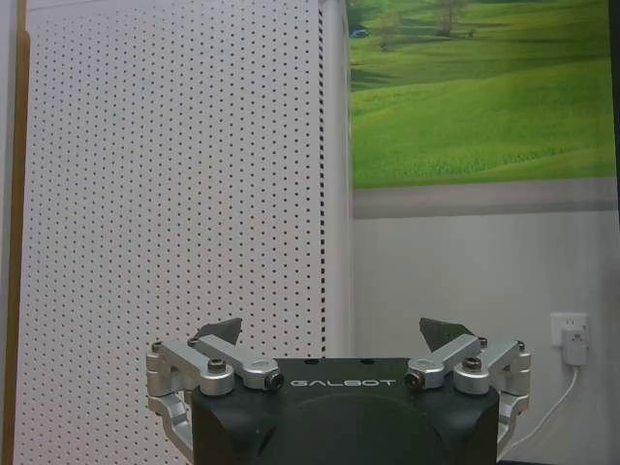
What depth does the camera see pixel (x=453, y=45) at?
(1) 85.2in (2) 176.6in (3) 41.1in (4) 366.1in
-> 3
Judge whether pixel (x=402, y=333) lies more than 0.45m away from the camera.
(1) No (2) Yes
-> 2
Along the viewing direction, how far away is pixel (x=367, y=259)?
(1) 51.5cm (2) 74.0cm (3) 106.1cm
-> 3
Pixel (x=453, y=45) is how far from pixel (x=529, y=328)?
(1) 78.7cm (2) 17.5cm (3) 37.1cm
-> 1
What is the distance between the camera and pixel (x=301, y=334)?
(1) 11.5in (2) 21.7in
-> 2
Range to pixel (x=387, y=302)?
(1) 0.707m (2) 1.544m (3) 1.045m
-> 3
